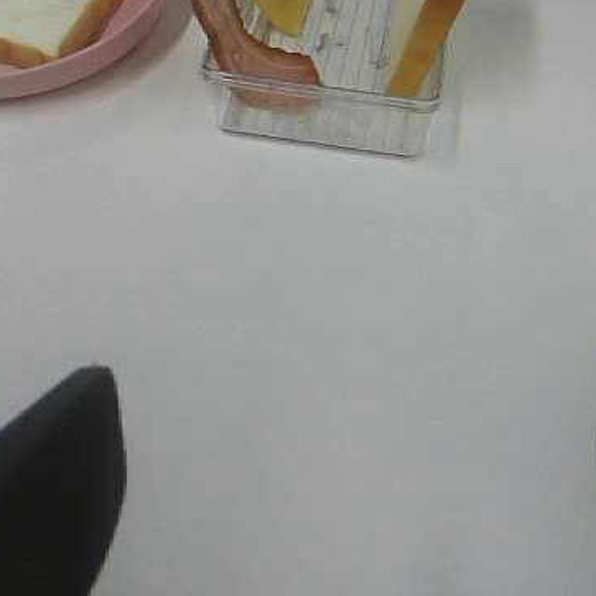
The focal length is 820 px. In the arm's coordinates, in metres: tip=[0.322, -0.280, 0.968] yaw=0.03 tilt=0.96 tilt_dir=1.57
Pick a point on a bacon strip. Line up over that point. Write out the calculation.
Bacon strip: pixel (239, 51)
Spot straight below the gripper: below the picture
Gap right in the picture ≈ -0.044 m
Gap up in the picture ≈ 0.285 m
Picture right, in the arm's axes = (cos(yaw), sin(yaw)) = (cos(0.03), sin(0.03)) = (1.000, 0.030)
Picture up, in the arm's axes = (-sin(yaw), cos(yaw)) = (-0.030, 1.000)
Move = gap right × picture right + gap up × picture up = -0.044 × (1.000, 0.030) + 0.285 × (-0.030, 1.000) = (-0.053, 0.284) m
New position = tip + move = (0.322, -0.280) + (-0.053, 0.284) = (0.269, 0.004) m
Length of the move = √((-0.053)² + 0.284²) = 0.289 m
Already lined up (within 0.02 m)? 0.289 ≥ 0.02, so no
